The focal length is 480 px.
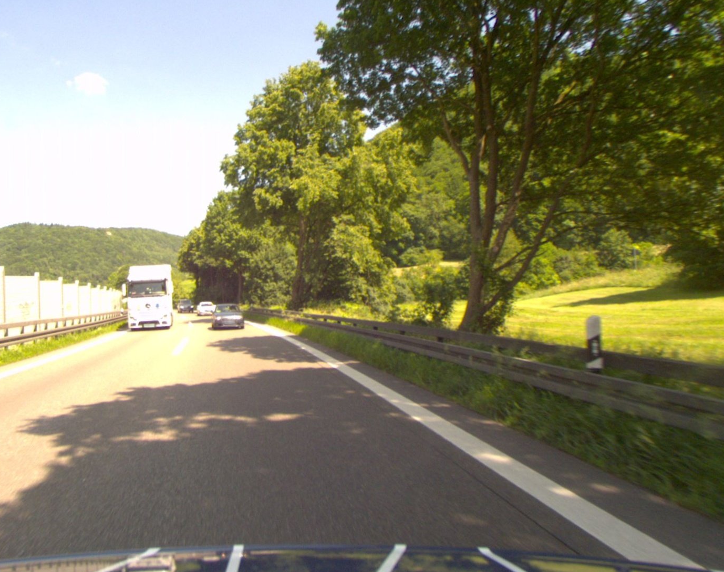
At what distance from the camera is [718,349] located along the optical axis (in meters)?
16.5

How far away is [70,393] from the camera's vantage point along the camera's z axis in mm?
8171

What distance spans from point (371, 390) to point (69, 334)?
55.1ft

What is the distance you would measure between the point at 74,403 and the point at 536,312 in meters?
34.8

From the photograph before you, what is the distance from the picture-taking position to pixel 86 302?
95.8ft

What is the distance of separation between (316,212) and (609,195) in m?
22.8

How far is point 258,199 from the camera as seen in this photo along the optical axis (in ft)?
97.0

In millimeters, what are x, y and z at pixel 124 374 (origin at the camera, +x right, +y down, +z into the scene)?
(-5676, 2117, 10332)

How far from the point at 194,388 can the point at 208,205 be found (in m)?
55.1

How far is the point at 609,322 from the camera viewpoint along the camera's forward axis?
28382 mm

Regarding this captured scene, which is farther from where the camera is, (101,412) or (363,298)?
(363,298)

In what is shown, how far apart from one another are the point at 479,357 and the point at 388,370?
7.88ft

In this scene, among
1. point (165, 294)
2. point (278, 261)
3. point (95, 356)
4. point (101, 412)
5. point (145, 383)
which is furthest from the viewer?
point (278, 261)

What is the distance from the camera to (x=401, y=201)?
33612 millimetres

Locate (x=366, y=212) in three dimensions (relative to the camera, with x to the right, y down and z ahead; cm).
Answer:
(-11, -469, 3229)

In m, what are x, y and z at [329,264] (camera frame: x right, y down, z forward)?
(-2.69, -1.52, 34.15)

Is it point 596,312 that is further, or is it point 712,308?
point 596,312

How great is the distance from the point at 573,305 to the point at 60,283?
113 ft

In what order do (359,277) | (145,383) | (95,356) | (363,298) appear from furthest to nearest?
(363,298) > (359,277) > (95,356) > (145,383)

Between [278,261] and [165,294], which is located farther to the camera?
[278,261]

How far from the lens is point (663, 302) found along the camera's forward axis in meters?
32.8

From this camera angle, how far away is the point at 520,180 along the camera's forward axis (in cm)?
1286

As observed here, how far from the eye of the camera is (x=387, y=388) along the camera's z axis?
8755mm
